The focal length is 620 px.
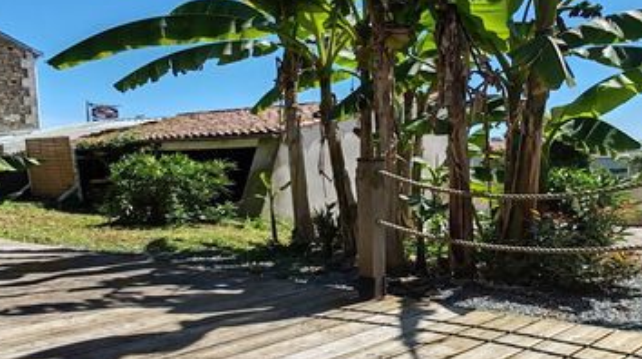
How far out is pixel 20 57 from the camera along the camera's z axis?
78.3ft

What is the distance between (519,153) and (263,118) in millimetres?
10500

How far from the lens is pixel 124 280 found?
6.72 metres

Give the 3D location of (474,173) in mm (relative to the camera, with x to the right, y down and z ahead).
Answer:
(2241, -91, 9002)

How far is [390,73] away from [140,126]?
46.7 ft

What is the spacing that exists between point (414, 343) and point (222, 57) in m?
6.42

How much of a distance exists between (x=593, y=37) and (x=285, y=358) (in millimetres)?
4556

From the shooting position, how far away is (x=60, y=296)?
18.9 feet

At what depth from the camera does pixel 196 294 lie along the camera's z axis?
5.77 m

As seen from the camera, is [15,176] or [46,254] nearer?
[46,254]

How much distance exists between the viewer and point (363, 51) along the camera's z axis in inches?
282

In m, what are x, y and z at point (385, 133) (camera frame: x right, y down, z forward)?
(0.66, -0.47, 6.30)

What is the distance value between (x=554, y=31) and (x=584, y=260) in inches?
82.1

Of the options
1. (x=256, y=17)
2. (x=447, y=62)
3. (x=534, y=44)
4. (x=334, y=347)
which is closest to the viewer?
(x=334, y=347)

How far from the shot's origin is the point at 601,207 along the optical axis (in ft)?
20.0

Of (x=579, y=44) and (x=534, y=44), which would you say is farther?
(x=579, y=44)

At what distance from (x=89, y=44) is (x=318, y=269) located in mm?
4136

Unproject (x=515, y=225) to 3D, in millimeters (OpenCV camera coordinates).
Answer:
(1884, 446, 5943)

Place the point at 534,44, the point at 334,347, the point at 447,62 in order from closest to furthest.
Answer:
the point at 334,347, the point at 534,44, the point at 447,62

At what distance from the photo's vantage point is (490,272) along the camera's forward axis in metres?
5.94

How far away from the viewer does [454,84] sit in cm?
596

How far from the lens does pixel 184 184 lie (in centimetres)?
1342
